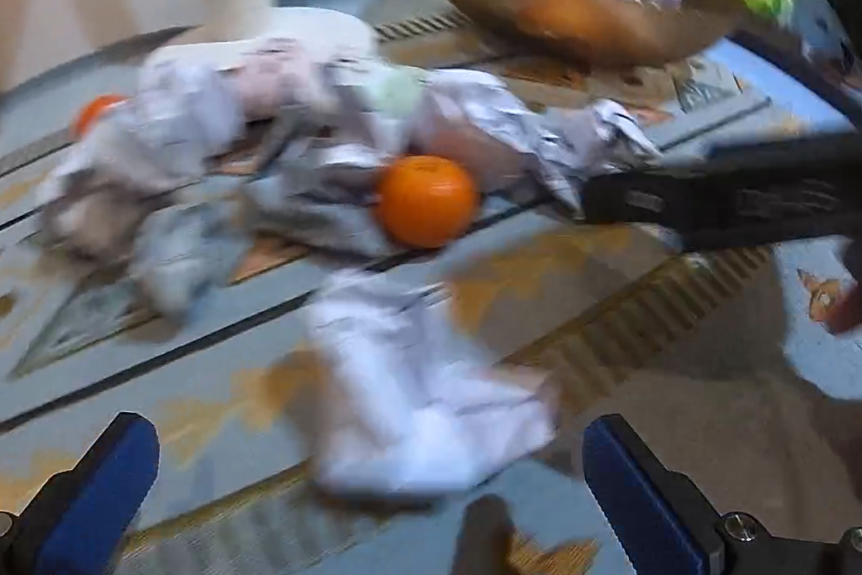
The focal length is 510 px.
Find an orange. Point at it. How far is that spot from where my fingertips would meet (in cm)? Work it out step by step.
Where the fingertips would meet: at (366, 403), depth ≈ 13.1 cm
Orange: at (430, 198), depth ≈ 18.2 cm
Ahead = object depth − fingertip depth = 18.2 − 13.1 = 5.1 cm
Right of the fingertips ≈ 2.3 cm
Down from the fingertips ≈ -6.1 cm
Straight-line distance = √(ahead² + right² + down²) = √(5.1² + 2.3² + (-6.1)²) = 8.3 cm
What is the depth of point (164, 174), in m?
0.186
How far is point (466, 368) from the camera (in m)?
0.161
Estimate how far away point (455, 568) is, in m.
0.120
